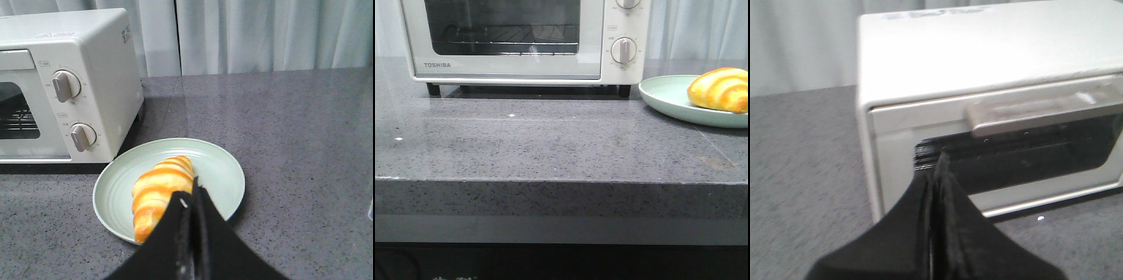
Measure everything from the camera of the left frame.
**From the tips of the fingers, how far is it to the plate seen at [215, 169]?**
30.0 cm

